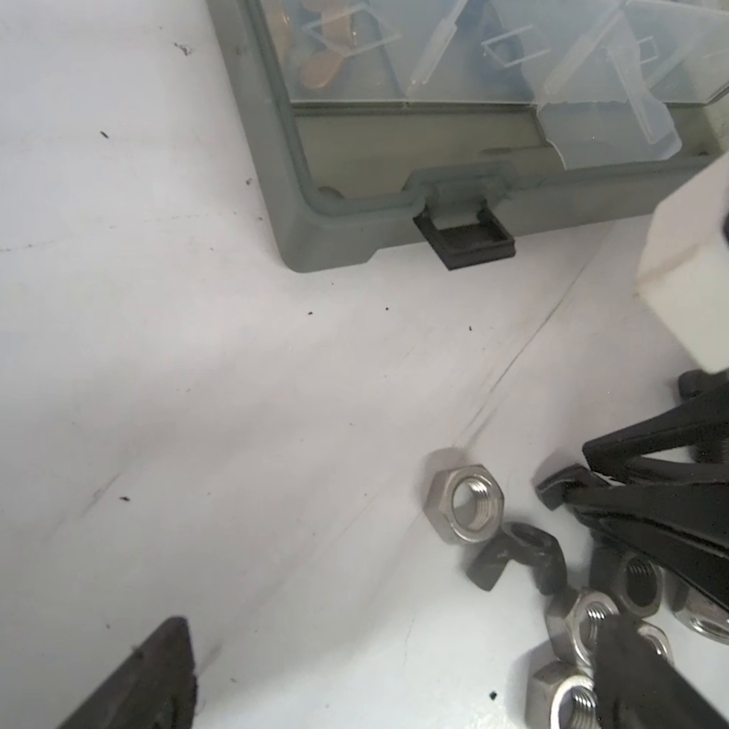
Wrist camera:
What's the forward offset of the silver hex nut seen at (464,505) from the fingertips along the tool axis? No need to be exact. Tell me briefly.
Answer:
Approx. 3 inches.
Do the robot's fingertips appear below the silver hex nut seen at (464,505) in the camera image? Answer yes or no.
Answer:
Yes.
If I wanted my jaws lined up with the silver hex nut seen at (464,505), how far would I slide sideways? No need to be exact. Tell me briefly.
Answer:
Around 1 inch to the right.
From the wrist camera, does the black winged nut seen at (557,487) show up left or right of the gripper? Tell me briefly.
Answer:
Going by the photo, right.
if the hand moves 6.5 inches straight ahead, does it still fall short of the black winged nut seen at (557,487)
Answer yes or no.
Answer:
No.
